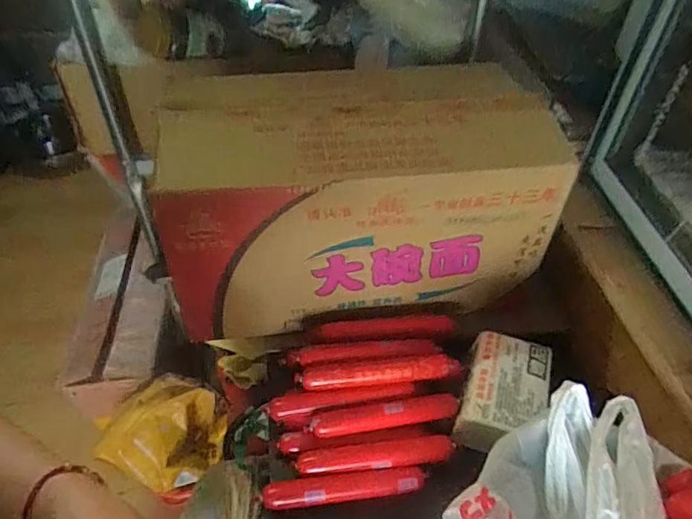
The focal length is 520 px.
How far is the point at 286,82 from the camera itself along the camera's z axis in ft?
2.134

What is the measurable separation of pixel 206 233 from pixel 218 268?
0.058 m

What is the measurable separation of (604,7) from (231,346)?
0.800m

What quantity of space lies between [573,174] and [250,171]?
46.3 centimetres

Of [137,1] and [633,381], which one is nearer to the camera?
[633,381]

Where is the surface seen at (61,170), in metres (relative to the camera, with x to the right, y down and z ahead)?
(-1.095, -0.342, 1.991)

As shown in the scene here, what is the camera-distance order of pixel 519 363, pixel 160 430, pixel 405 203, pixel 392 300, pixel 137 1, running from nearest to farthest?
1. pixel 405 203
2. pixel 519 363
3. pixel 392 300
4. pixel 137 1
5. pixel 160 430

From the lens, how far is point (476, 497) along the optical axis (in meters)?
0.417

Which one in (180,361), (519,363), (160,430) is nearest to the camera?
(519,363)

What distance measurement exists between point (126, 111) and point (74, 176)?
104.1 cm

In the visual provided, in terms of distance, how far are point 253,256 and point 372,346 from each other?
0.173 meters

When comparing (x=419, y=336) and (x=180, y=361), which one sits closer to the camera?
(x=419, y=336)

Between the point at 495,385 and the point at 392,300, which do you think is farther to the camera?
the point at 392,300

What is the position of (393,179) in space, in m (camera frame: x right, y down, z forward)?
(0.047, -0.078, 0.507)

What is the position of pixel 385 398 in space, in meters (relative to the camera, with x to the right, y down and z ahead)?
(0.044, 0.155, 0.578)

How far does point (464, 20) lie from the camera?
2.395 ft

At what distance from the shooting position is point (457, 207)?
54.3cm

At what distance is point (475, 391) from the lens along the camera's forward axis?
0.574 m

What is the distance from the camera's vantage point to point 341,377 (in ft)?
1.908

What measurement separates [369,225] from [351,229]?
1.9 centimetres

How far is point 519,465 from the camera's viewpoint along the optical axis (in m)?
0.455

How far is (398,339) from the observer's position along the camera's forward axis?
1.997ft

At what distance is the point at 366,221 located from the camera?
545 mm
